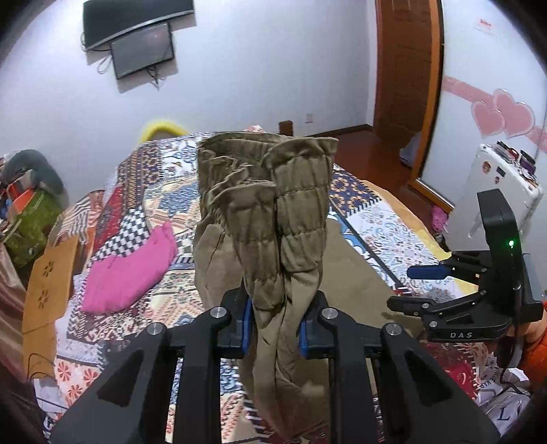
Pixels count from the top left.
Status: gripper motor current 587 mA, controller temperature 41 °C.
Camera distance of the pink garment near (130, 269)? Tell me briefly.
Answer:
The depth is 353 millimeters.
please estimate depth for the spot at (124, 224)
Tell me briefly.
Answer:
I'd estimate 443 millimeters.
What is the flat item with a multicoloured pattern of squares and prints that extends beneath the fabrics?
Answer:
It is a patchwork bedspread.
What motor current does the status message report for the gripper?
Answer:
587 mA
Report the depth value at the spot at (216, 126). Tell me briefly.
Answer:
It's about 1428 millimeters away.
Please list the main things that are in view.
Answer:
Olive-brown garment, pink cloth, patchwork bedspread, black grippers, white cabinet, doorway
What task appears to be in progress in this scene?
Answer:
A garment appears to be being lifted and handled above a bed, possibly in order to fold it.
